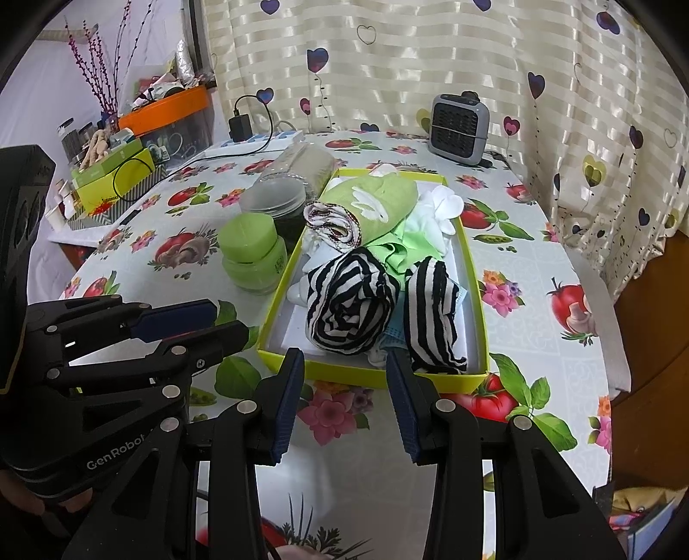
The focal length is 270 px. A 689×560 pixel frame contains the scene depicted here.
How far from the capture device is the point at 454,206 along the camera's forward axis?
0.792ft

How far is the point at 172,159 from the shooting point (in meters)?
0.580

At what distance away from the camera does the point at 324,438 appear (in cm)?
15.3

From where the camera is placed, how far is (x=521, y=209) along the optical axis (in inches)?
12.72

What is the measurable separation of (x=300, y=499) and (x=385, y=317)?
130 millimetres

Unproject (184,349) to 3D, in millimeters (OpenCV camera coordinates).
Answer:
(-70, 26, 99)

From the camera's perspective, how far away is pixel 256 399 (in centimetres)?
8.1

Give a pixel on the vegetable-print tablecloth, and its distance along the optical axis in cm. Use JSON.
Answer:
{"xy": [539, 275], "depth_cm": 23.4}

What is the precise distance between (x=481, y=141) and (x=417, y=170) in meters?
0.147

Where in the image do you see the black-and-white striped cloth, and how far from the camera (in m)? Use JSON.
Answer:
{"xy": [351, 302], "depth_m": 0.168}

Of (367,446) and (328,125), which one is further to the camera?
(328,125)

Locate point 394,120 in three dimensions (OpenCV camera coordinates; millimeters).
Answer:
(126, -410, 544)

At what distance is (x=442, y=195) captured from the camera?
0.825ft

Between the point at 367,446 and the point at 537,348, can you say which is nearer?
the point at 367,446

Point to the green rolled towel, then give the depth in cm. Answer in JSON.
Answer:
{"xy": [373, 201], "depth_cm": 20.6}

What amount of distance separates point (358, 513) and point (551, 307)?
248 millimetres

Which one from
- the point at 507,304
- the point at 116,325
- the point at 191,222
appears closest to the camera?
the point at 116,325

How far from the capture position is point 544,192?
1.481ft

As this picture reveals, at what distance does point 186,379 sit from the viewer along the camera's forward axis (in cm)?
9.0

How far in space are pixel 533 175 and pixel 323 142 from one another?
0.518 meters
